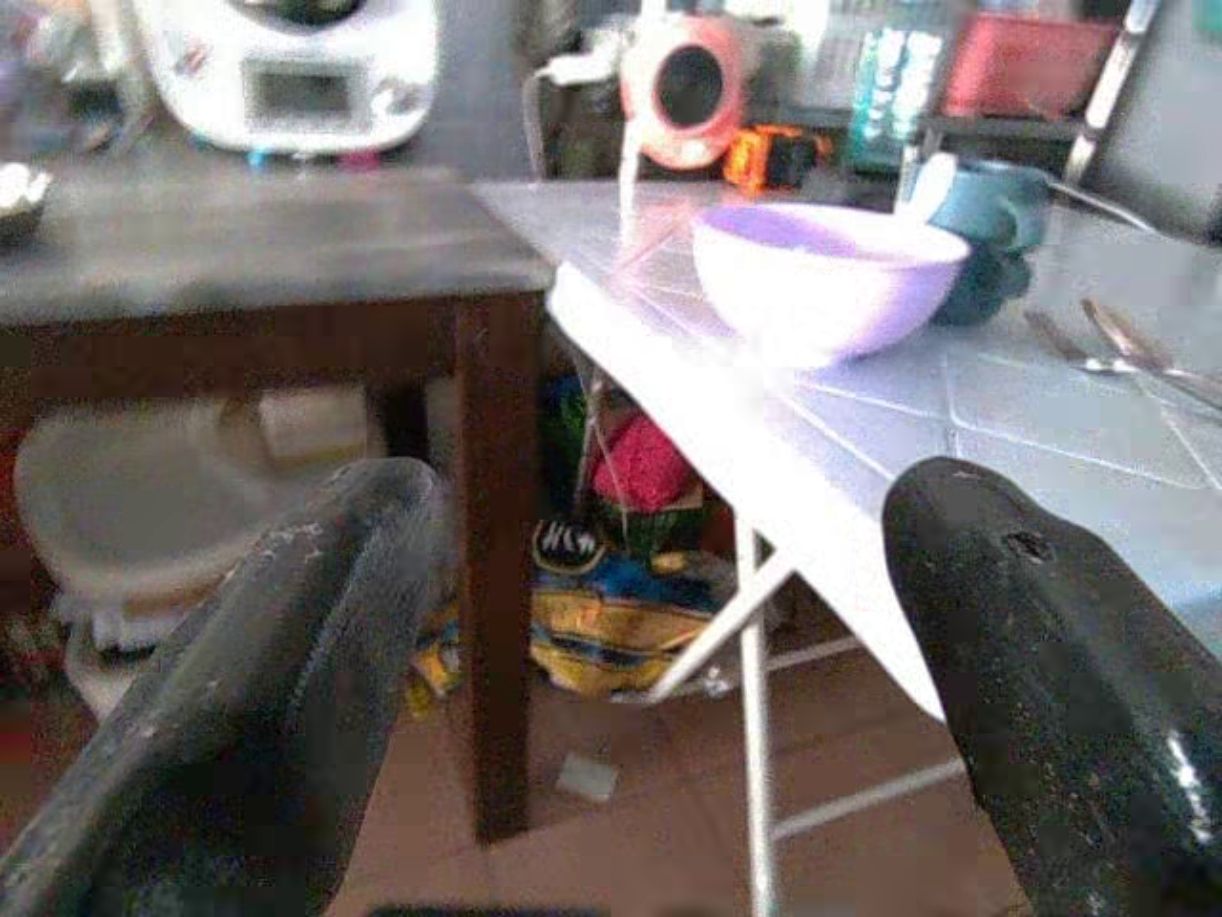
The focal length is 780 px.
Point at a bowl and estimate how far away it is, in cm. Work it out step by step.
Location: (821, 285)
Edge pixels: (703, 286), (949, 286)
Size in the image = 949 - 703 = 246 px
True size ≈ 11.9 cm
Distance from the camera = focal length × true size / size in the image = 780 × 11.9 / 246 = 37.7 cm
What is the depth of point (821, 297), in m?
0.362
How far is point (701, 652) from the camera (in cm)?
81.6
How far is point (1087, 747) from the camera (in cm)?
6.3
